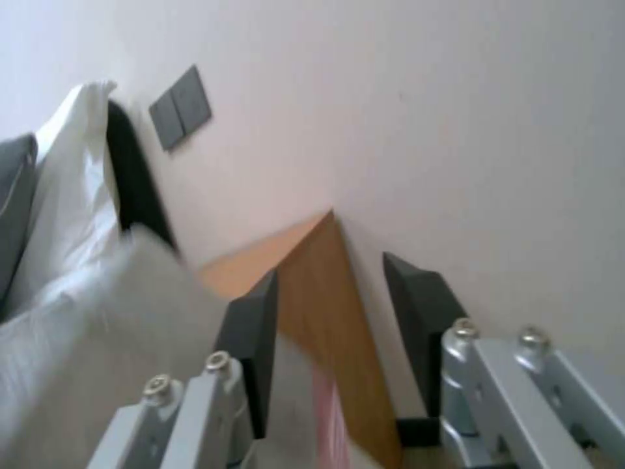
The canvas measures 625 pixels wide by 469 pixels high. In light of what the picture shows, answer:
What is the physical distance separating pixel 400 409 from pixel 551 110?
1.663 ft

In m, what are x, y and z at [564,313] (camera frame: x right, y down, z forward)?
(0.409, 0.095, 0.508)

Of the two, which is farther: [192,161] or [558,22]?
[192,161]

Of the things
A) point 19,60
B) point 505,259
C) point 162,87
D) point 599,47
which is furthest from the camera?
point 19,60

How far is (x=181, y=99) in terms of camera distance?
728mm

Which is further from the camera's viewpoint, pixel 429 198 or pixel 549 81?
pixel 429 198

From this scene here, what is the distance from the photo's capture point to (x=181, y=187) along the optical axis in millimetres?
796

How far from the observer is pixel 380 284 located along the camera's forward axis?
636 mm

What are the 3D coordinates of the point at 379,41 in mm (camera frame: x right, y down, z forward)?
(111, -242, 522)

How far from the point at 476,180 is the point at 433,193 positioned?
0.225ft

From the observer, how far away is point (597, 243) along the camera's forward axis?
465 millimetres

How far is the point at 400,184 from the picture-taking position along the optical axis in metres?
0.567

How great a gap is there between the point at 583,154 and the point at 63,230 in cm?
97.3

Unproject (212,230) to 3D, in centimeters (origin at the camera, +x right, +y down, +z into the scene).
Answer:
(-25.1, -1.1, 79.0)

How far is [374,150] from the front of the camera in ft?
1.876

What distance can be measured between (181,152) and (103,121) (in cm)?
19.9

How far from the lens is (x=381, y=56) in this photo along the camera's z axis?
527 mm

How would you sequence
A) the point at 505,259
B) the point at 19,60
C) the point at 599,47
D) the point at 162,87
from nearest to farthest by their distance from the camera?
the point at 599,47
the point at 505,259
the point at 162,87
the point at 19,60

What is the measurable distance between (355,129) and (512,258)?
0.312 metres

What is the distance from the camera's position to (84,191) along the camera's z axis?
2.367ft

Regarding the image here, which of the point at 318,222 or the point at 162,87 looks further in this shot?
the point at 162,87

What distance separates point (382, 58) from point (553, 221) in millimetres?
331

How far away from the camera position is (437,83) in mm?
501
